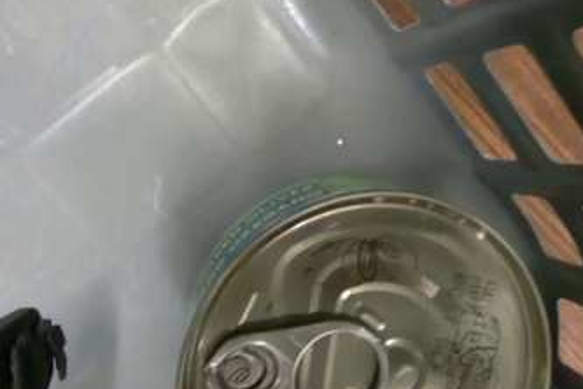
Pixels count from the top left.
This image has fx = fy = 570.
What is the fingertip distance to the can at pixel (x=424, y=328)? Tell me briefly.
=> The can at pixel (x=424, y=328) lies roughly 31 millimeters from the fingertips.
